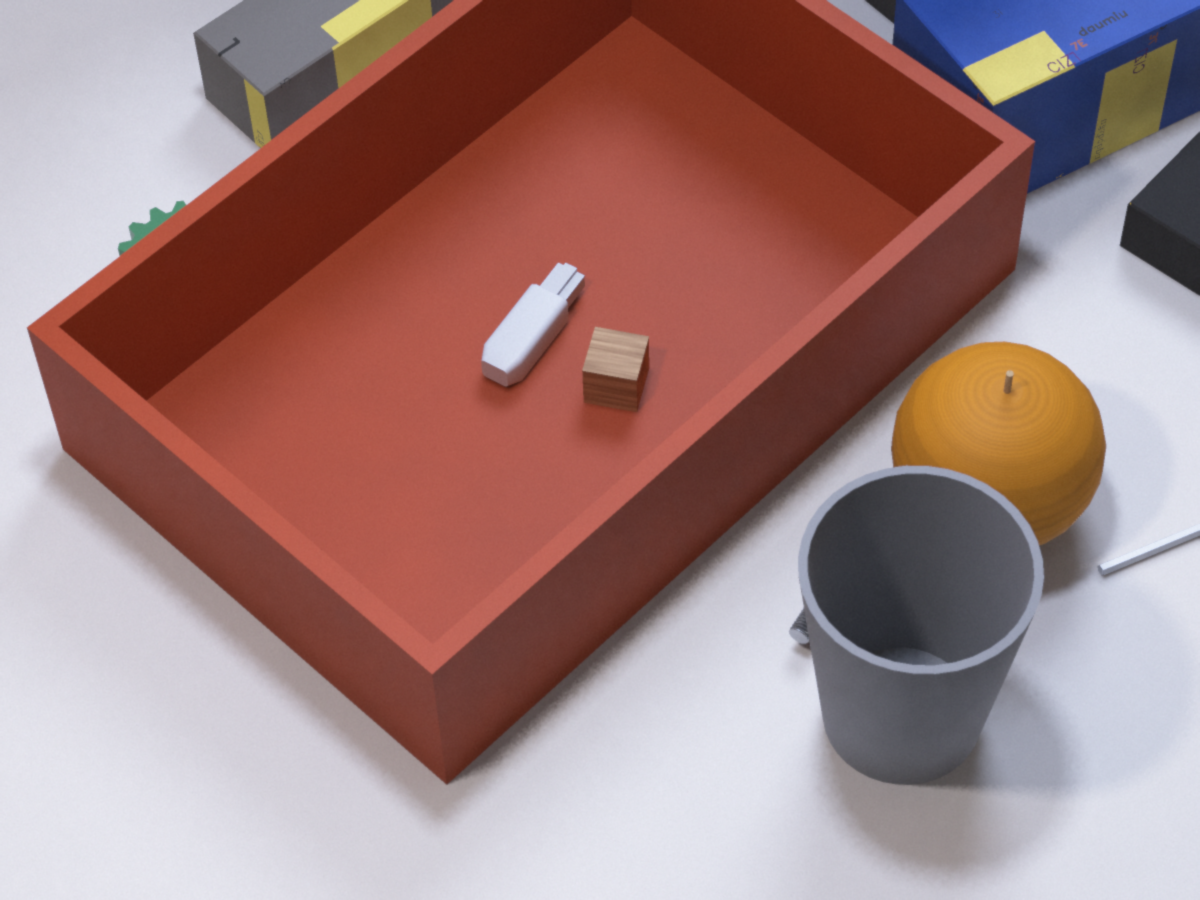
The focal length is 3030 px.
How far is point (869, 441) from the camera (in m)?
1.097
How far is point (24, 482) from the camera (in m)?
1.094
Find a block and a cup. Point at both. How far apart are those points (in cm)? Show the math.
Block: pixel (615, 369), depth ≈ 108.9 cm
Cup: pixel (914, 604), depth ≈ 102.5 cm
Offset in the image plane ≈ 13.0 cm
Depth offset = 108.9 - 102.5 = 6.4 cm
Straight-line distance = √(offset in the image plane² + depth offset²) = √(13.0² + 6.4²) = 14.5 cm
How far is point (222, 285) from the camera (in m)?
1.103
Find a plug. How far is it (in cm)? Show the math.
Pixel: (531, 326)
Edges: (513, 308), (552, 339)
Span in pixels = √((552 - 513)² + (339 - 308)²) = 50 px
Physical span ≈ 1.8 cm
Depth = focal length × physical span / span in pixels = 3030 × 1.8 / 50 = 109.1 cm
